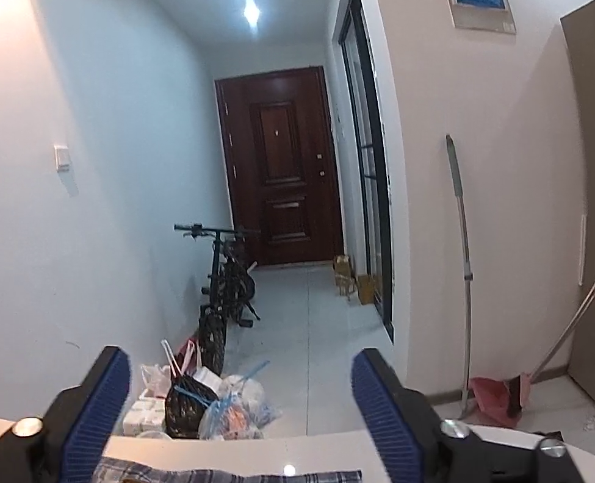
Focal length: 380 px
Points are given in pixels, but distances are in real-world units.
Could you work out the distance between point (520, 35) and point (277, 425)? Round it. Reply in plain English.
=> Approximately 2.1 metres.
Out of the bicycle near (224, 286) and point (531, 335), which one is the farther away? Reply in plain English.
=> The bicycle near (224, 286) is further away.
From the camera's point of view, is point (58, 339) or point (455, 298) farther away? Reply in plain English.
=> Point (455, 298), I'd say.
